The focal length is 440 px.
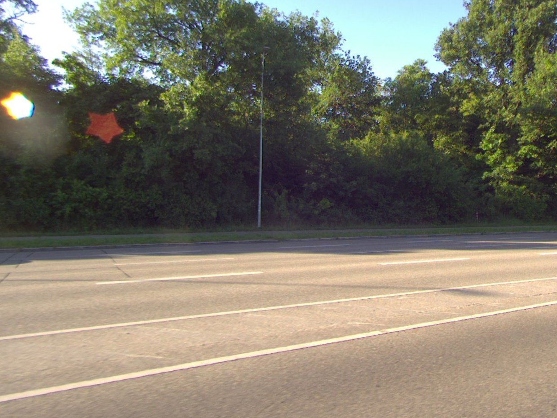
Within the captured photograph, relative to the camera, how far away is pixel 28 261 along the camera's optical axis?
35.8ft

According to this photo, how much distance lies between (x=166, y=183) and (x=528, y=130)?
29.9 m

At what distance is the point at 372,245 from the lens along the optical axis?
48.8 feet

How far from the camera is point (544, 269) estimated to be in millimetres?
9070

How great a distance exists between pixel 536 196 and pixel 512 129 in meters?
6.65

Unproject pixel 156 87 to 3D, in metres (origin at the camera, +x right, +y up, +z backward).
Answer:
(-6.80, 6.64, -25.78)

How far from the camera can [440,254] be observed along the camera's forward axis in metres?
11.5

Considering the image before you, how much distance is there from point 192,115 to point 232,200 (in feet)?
18.1

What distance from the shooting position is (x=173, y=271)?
8798 mm

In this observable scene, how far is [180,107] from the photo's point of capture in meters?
24.4

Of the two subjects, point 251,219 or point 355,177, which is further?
point 355,177

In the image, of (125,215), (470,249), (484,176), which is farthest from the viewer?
(484,176)

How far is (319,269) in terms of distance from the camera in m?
8.97

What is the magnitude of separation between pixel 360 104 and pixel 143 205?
87.8 feet

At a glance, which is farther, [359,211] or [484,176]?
[484,176]

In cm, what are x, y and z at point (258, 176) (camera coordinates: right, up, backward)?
(-133, 215, -3047)

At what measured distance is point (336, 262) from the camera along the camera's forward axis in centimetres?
990

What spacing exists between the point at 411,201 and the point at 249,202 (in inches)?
464

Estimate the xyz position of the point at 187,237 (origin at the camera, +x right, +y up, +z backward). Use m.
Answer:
(-3.74, -1.16, -19.21)

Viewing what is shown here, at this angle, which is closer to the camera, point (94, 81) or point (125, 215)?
point (125, 215)

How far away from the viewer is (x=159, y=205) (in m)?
24.1

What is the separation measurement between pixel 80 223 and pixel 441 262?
18.3 metres

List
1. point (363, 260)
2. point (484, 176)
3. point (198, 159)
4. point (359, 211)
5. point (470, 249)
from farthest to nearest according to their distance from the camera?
point (484, 176)
point (359, 211)
point (198, 159)
point (470, 249)
point (363, 260)
